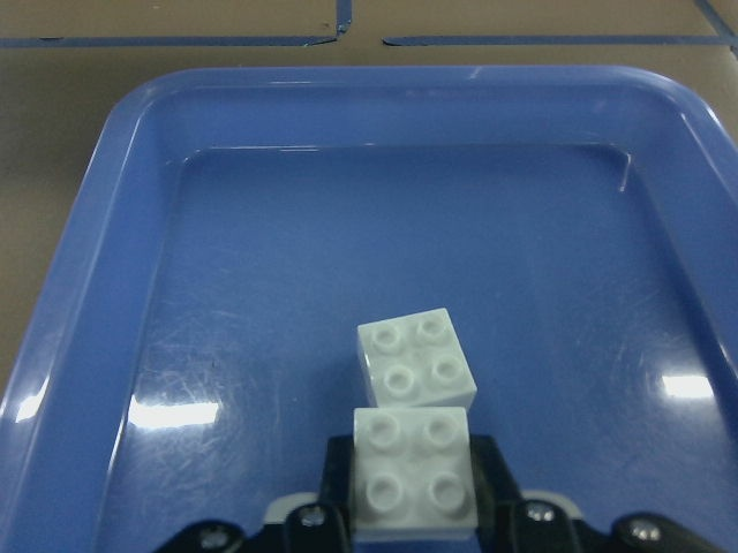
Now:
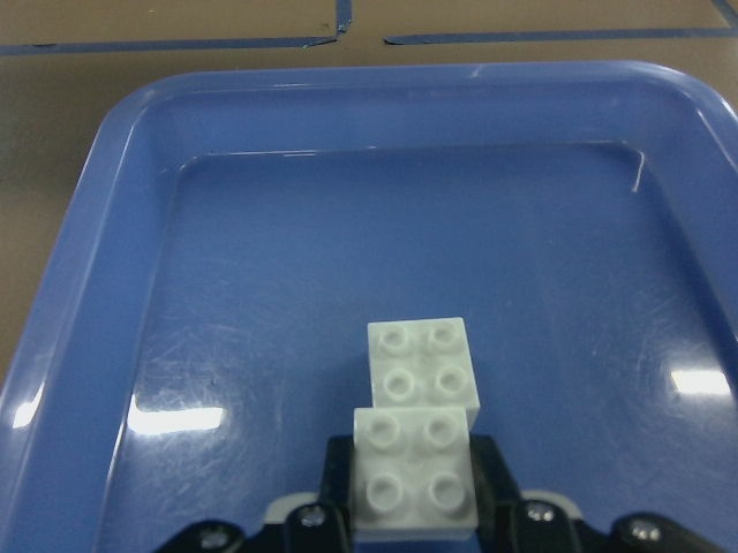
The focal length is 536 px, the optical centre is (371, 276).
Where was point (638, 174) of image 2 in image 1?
[624, 175]
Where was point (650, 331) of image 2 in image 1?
[632, 323]
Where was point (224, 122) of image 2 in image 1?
[227, 117]
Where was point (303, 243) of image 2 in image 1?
[302, 235]
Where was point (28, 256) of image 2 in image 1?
[35, 242]
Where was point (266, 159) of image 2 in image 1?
[267, 154]
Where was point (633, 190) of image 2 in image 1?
[620, 190]
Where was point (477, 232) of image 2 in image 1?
[470, 227]
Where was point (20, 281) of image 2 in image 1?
[27, 266]
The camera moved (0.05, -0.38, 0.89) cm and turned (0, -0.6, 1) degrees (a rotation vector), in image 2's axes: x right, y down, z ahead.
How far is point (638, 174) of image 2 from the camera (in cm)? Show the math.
Same point in image 1: (624, 175)
Lens distortion: small
Corrected for the turn = (624, 175) rotated by (0, 0.6, -1) degrees = (629, 170)
Parallax in x = 629 - 638 = -9 px, too small to triangulate
Depth ≈ 24.5 cm
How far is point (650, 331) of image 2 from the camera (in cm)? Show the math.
Same point in image 1: (632, 323)
Lens distortion: small
Corrected for the turn = (632, 323) rotated by (0, 0.6, -1) degrees = (640, 319)
Parallax in y = 319 - 331 = -12 px
Pixels from centre = 319 - 276 = 43 px
Depth = (focal length · move down - pixels from centre · move ahead) / parallax = (536 · (-0.38) - 43 · 0.89) / (-12) = (-203.68 - 38.27) / (-12) = -241.95 / (-12) = 20.2 cm
